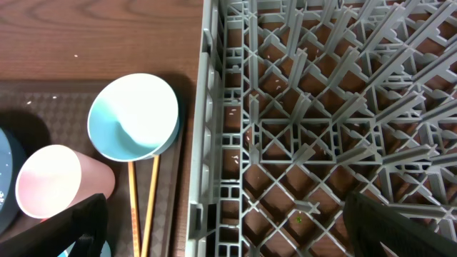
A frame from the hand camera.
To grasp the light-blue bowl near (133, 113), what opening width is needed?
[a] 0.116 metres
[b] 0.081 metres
a
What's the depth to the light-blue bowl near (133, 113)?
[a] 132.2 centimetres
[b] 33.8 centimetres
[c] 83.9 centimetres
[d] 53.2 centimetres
b
